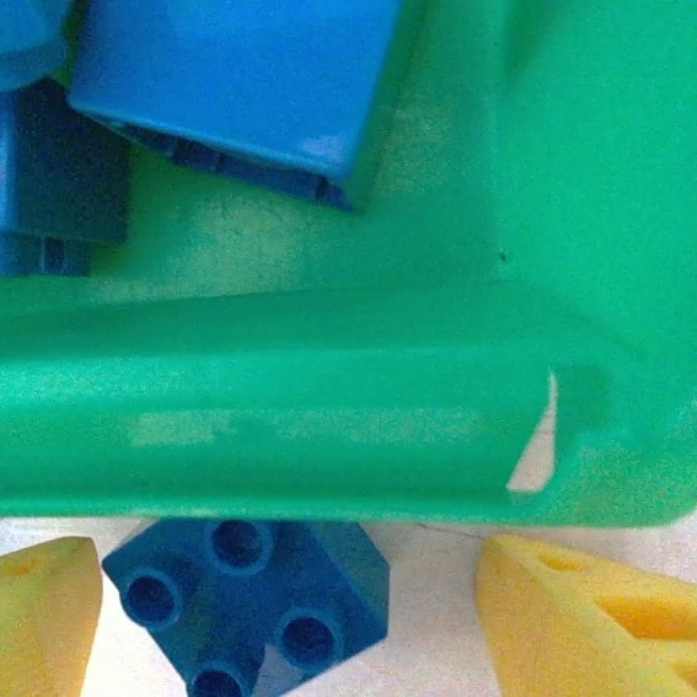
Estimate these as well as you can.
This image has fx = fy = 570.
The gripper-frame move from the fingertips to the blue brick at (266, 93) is 3 mm to the left, 70 mm up and 7 mm back.
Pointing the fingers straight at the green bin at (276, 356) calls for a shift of 1 mm to the left and 50 mm up.
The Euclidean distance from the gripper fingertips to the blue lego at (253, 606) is 13 mm.
